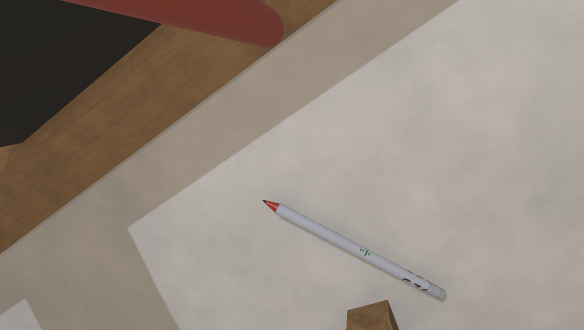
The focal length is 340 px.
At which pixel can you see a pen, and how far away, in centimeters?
(356, 249), 21.4 centimeters

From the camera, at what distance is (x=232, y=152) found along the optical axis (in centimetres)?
22.2

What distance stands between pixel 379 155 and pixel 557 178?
10.8 cm

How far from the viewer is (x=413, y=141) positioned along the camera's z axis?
0.197 metres

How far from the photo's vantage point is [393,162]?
7.97 inches

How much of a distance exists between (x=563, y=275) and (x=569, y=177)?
69 mm

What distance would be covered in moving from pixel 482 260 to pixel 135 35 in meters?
0.917

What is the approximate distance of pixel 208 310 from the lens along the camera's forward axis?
258 mm

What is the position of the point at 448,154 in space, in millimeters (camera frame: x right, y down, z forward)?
(93, -6, 194)

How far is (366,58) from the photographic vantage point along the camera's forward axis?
0.627 feet

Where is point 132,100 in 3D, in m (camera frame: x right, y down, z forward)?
(-0.407, -0.163, 0.991)

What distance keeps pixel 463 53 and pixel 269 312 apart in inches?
8.35

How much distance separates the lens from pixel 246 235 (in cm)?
23.5

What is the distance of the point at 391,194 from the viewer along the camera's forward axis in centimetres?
20.8

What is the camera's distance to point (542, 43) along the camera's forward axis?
0.170 m
